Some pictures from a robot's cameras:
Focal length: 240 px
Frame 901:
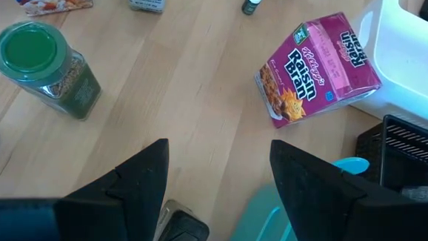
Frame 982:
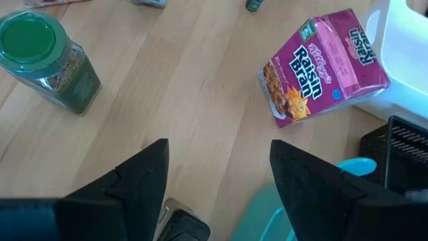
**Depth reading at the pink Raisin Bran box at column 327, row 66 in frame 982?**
Around 18.5 cm

